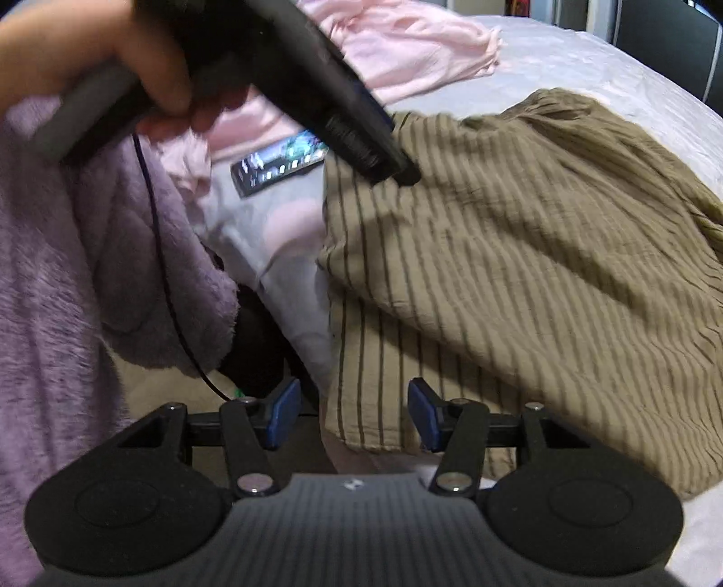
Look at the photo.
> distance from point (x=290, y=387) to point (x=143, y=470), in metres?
around 0.063 m
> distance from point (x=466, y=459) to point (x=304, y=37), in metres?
around 0.120 m
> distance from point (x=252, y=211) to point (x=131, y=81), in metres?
around 0.204 m
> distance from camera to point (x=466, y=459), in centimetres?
around 6.4 cm
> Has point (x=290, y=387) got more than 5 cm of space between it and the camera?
yes
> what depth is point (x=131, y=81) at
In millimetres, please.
around 79 mm
